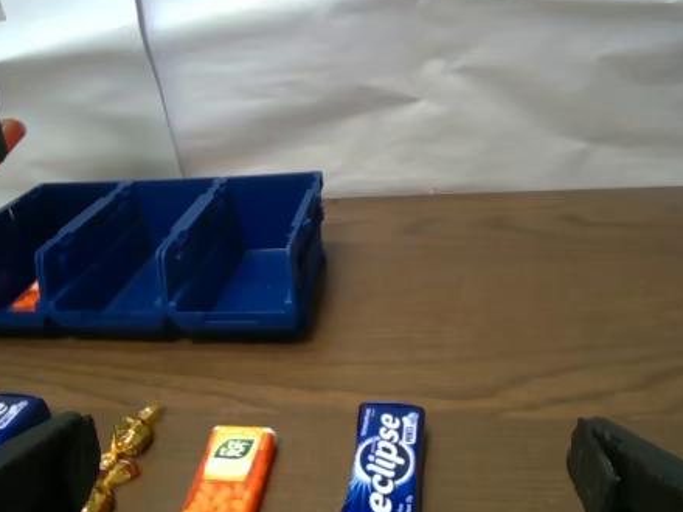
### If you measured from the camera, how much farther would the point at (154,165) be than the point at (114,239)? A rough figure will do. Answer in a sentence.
The gap is 16 cm.

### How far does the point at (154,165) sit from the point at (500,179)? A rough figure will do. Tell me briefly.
Straight line: 42 cm.

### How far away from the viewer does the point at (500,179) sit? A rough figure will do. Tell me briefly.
Roughly 59 cm.

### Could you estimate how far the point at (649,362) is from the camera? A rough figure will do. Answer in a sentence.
It's roughly 34 cm from the lens.

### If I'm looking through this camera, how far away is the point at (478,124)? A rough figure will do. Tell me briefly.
Somewhere near 56 cm.

